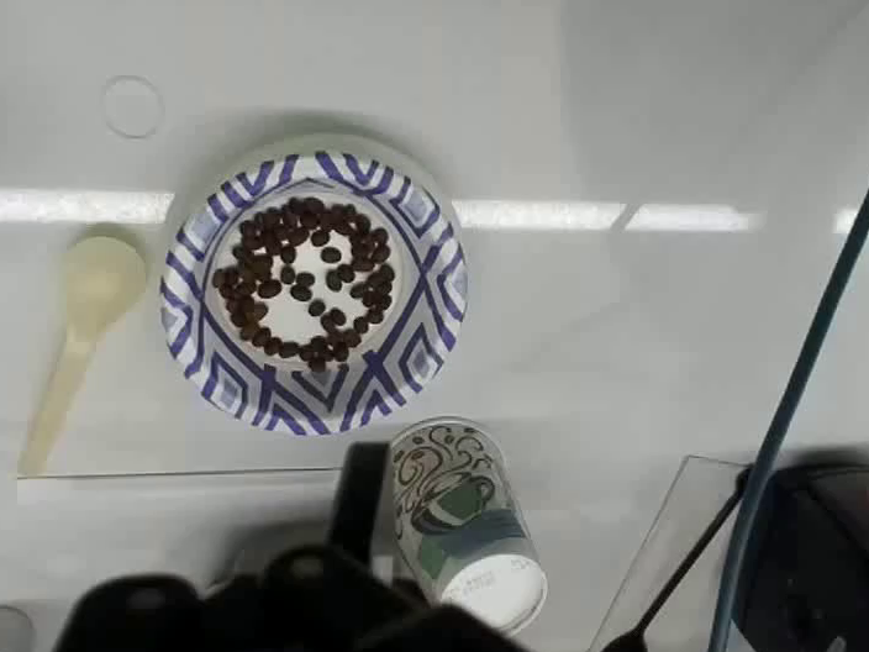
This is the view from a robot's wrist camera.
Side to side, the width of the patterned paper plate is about 6.0 in.
